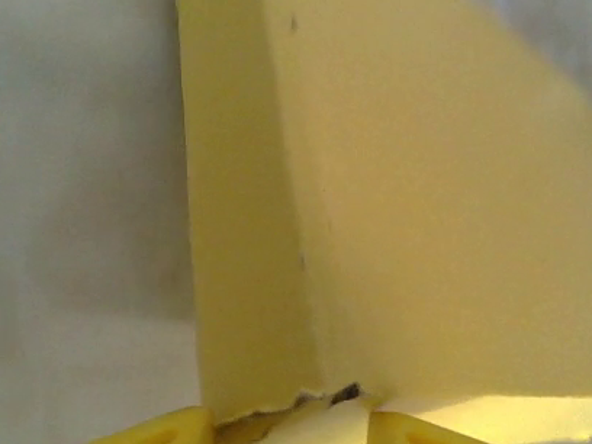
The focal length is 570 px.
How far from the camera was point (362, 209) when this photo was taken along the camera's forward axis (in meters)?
0.105

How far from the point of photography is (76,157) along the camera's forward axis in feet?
0.405

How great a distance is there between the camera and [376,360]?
3.63 inches

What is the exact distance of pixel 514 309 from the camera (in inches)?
5.09

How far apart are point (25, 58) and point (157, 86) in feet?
0.102

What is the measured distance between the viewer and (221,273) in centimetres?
10.2

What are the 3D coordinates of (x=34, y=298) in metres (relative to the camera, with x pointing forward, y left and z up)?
(0.113, 0.053, -0.015)

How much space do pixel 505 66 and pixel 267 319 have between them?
0.135 metres

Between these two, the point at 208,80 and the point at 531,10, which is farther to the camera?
the point at 531,10

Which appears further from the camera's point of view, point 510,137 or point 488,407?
point 510,137

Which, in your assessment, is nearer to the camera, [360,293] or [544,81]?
[360,293]

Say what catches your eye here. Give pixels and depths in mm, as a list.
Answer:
- paper box (414, 211): 116 mm

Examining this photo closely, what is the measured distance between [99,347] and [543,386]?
0.098 m

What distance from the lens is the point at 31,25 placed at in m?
0.121

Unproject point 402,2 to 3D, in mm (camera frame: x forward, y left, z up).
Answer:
(150, -28, 58)

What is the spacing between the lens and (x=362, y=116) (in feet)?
0.381

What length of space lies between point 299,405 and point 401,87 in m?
0.078

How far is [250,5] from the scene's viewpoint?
11.4 cm
